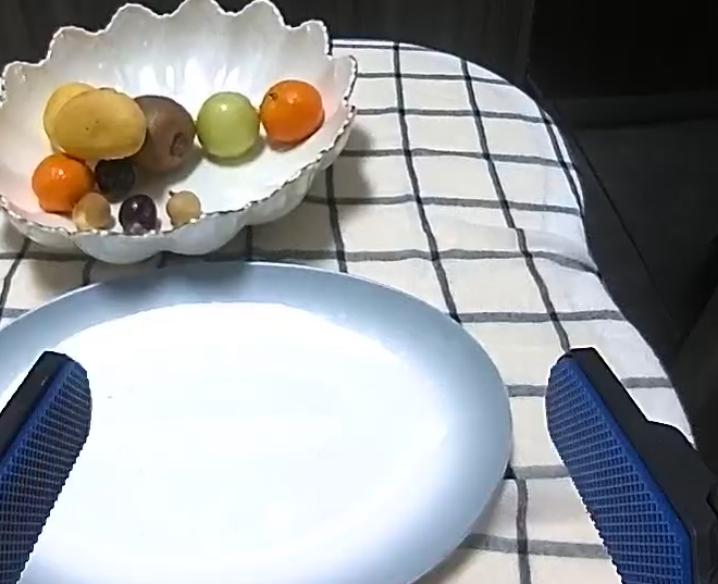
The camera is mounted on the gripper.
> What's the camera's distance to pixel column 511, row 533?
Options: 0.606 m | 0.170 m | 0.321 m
0.321 m
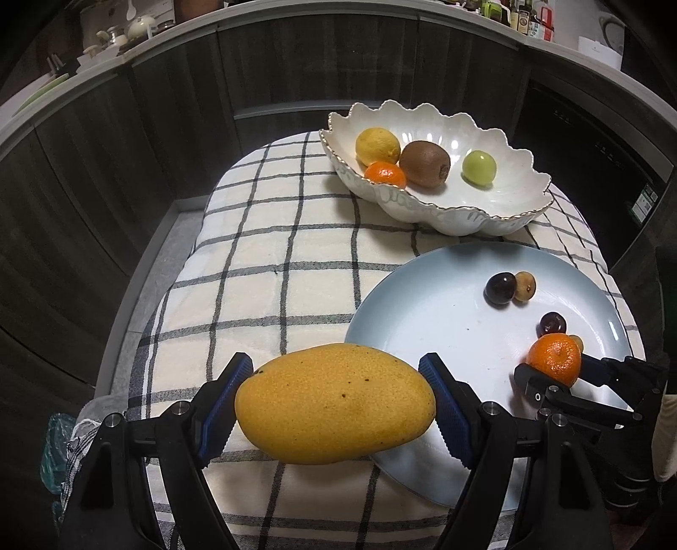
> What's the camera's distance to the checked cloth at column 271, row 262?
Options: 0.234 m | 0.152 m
0.234 m
